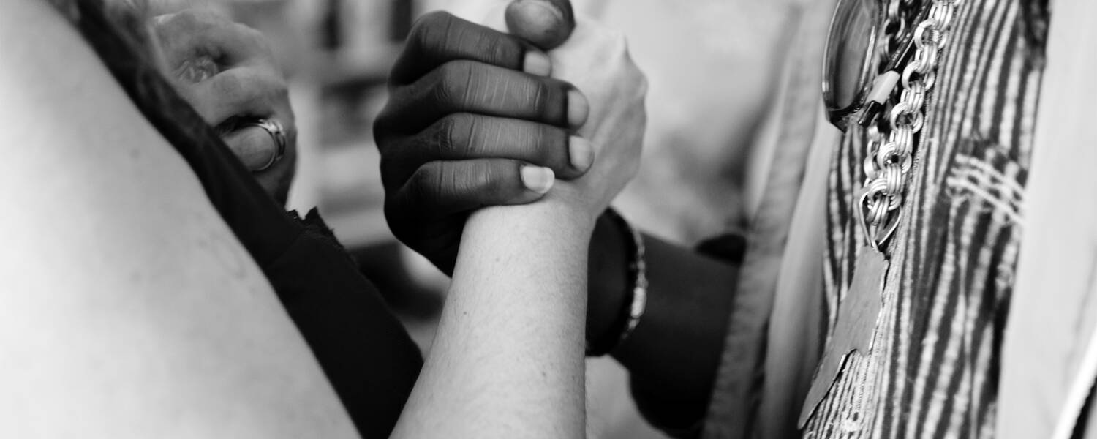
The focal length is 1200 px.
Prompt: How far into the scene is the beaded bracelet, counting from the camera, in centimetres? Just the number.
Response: 58.0

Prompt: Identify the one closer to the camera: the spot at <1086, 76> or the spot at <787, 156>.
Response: spot at <1086, 76>

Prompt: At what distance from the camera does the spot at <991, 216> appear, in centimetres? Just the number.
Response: 39.9

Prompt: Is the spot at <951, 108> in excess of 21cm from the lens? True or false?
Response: True.

